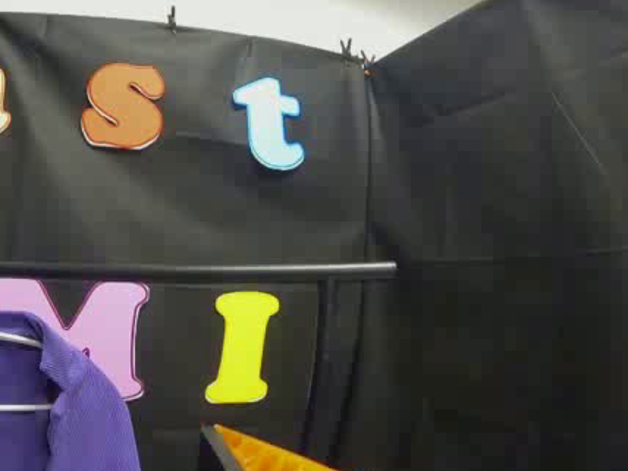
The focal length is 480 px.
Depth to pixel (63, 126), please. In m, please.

0.898 m

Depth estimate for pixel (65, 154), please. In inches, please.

35.0 in

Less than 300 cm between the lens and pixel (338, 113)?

yes

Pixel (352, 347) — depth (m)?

1.226 m

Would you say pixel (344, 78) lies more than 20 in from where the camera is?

yes

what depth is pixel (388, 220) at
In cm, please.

126.8 cm

